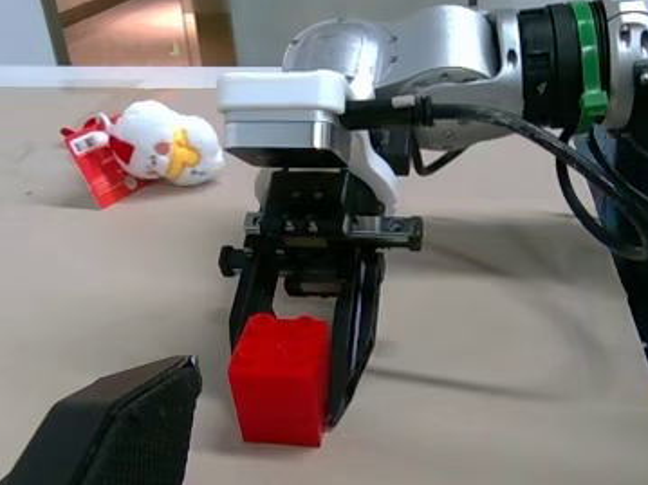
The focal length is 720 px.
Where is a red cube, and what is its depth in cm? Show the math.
Position in the image: (280, 379)
Edge pixels: (273, 444), (282, 318)
Span in pixels = sqrt((282 - 273)**2 + (444 - 318)**2) = 126 px
Actual span ~ 4.8 cm
Depth = focal length * actual span / span in pixels = 720 * 4.8 / 126 = 27.4 cm
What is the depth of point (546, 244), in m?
0.407
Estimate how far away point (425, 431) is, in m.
0.280
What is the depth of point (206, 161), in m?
0.473
